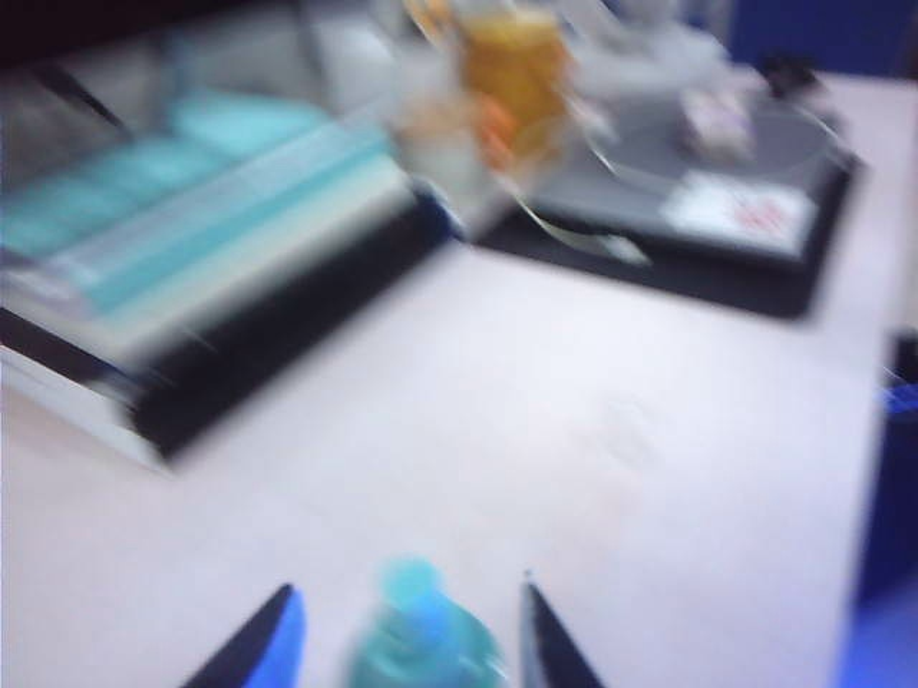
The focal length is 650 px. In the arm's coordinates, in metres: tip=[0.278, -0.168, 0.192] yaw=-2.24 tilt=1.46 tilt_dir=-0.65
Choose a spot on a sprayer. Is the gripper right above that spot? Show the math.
Sprayer: pixel (419, 642)
Where the gripper would land: below the picture
Error right in the picture ~ -0.011 m
Error up in the picture ~ 0.032 m
Picture right, in the arm's axes = (cos(yaw), sin(yaw)) = (cos(-2.24), sin(-2.24)) = (-0.620, -0.784)
Picture up, in the arm's axes = (-sin(yaw), cos(yaw)) = (0.784, -0.620)
Move = error right * picture right + error up * picture up = -0.011 * (-0.620, -0.784) + 0.032 * (0.784, -0.620) = (0.032, -0.011) m
Target = tip + move = (0.278, -0.168) + (0.032, -0.011) = (0.310, -0.179) m
Length of the move = sqrt(0.032**2 + (-0.011)**2) = 0.034 m
Lined up (within 0.02 m)? 0.034 >= 0.02, so no
